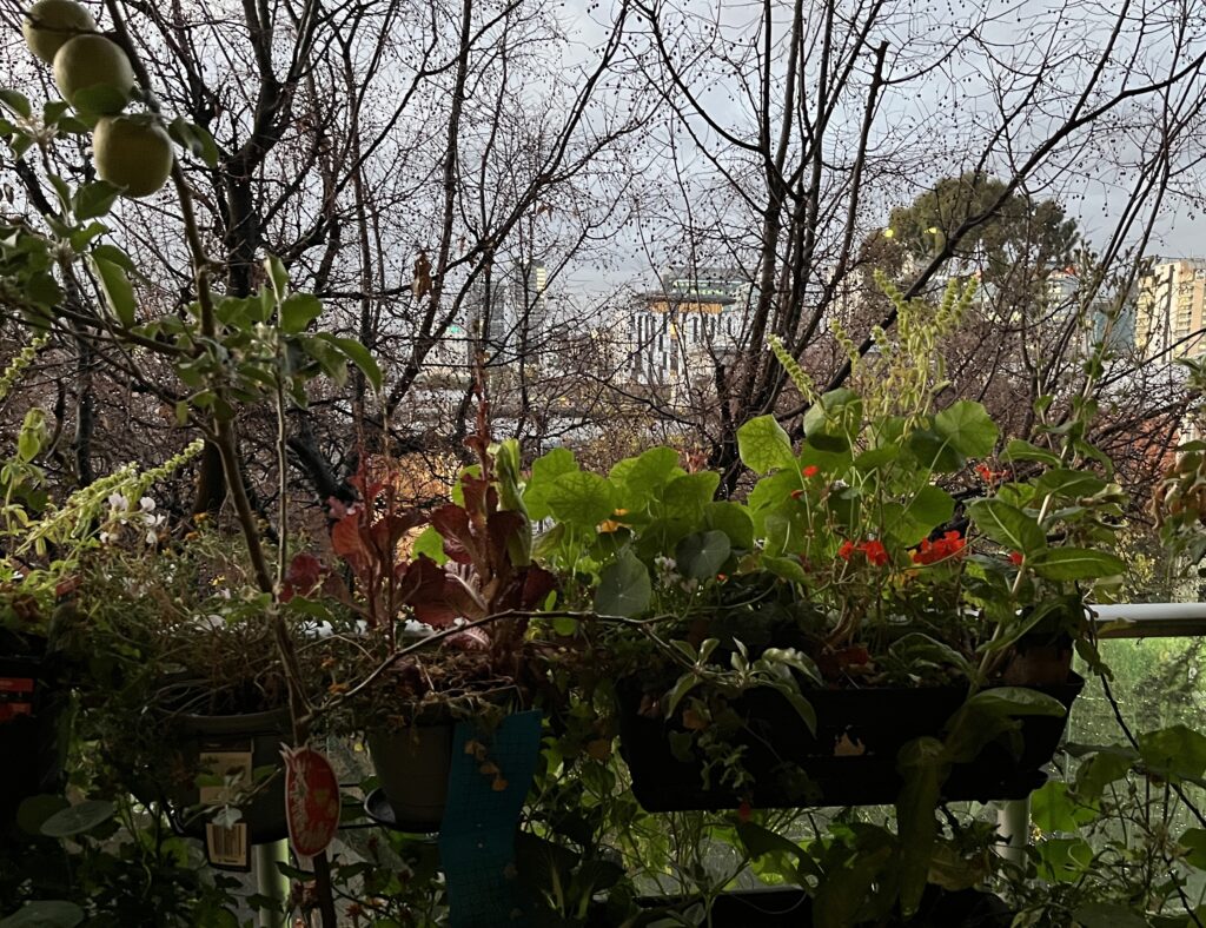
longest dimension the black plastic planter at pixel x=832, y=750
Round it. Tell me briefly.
It's 0.5 meters long.

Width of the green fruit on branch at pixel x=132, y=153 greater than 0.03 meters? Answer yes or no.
Yes

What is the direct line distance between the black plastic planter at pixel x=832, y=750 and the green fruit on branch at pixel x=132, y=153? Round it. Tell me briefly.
Best guess: 1.0 meters.

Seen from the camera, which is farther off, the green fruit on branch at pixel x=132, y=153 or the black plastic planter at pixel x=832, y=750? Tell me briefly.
The more distant is the black plastic planter.

